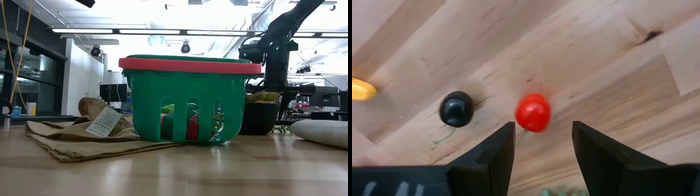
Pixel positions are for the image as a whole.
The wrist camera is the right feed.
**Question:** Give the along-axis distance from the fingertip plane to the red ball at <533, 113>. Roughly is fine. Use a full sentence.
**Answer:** The approach depth from the fingertips to the red ball at <533, 113> is about 1 cm.

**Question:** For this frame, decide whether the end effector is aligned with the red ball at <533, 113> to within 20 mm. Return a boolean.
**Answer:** True

